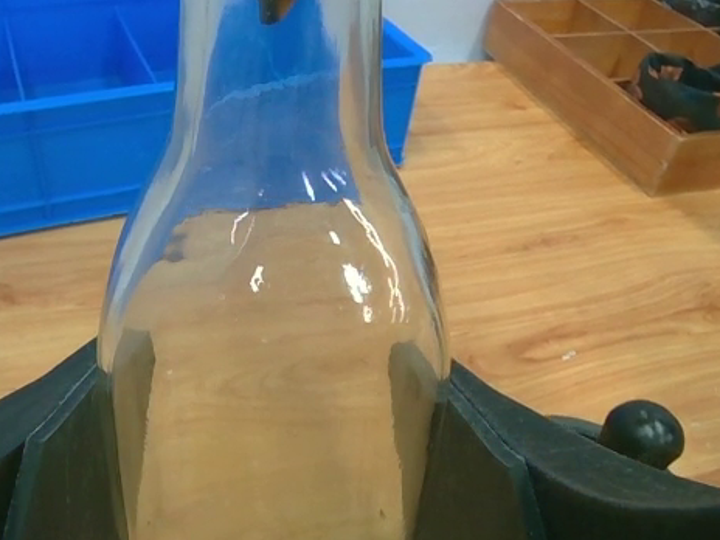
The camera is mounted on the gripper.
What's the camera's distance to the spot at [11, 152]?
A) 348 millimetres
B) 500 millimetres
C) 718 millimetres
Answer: A) 348 millimetres
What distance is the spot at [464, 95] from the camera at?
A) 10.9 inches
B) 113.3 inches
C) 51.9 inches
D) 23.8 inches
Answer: D) 23.8 inches
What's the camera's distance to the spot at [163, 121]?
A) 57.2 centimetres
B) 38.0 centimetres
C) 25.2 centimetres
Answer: B) 38.0 centimetres
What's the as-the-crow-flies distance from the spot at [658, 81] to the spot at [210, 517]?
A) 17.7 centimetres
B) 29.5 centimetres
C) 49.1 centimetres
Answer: C) 49.1 centimetres
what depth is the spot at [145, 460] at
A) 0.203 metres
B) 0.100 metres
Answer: B) 0.100 metres
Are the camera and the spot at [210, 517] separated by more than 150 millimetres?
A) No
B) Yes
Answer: A) No
